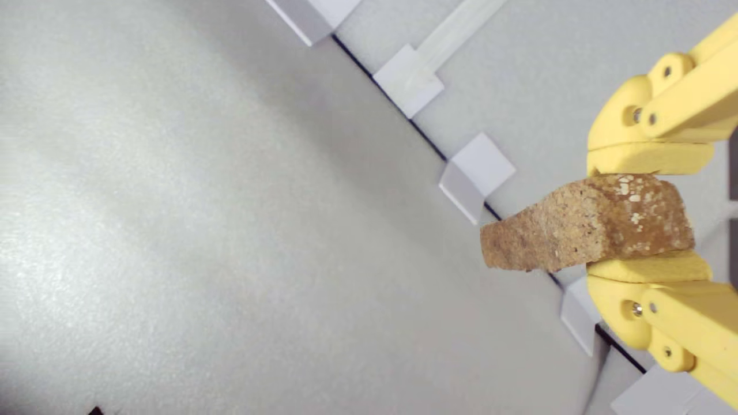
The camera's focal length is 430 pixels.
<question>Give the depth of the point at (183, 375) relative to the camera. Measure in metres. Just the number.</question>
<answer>0.352</answer>
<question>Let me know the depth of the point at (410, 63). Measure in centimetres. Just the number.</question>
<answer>53.4</answer>
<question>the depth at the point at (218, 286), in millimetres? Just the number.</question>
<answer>381</answer>
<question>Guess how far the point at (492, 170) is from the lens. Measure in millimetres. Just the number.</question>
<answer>556</answer>
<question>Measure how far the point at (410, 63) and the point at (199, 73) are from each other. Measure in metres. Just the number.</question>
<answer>0.252</answer>
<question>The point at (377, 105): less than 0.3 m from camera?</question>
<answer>No.</answer>
